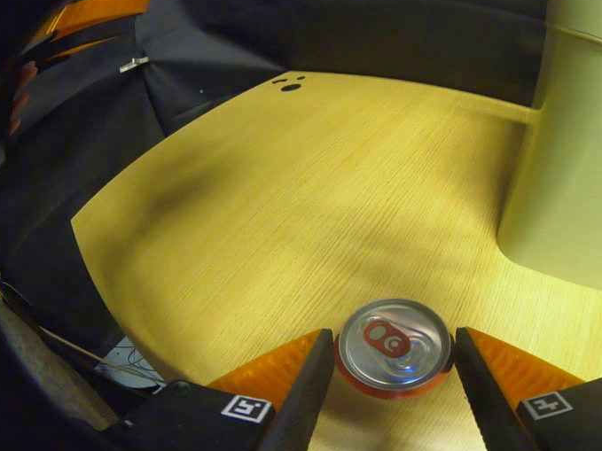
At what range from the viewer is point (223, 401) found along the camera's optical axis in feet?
0.25

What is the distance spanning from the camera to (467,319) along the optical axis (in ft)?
0.66

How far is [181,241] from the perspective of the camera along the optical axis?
363 millimetres

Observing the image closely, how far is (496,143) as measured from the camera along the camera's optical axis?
0.35 meters

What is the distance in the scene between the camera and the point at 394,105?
1.629ft

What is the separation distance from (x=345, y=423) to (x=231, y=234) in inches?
10.32

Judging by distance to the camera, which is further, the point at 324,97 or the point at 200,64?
the point at 200,64

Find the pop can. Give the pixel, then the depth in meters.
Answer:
(394, 346), 0.121 meters

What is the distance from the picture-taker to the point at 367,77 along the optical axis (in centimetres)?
64.0

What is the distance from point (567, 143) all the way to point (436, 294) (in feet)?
0.59

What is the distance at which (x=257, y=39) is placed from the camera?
2.232ft

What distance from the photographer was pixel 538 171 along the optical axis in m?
0.15

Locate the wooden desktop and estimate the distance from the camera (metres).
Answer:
(285, 197), 0.371 metres

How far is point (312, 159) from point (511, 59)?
435mm

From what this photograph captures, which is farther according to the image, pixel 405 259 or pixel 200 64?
pixel 200 64

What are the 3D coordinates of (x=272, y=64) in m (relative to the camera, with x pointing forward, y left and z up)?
(0.774, 0.133, 0.565)

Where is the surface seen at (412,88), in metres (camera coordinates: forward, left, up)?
(0.552, -0.235, 0.364)

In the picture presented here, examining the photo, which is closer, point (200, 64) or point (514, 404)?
point (514, 404)

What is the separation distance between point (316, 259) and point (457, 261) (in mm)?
143
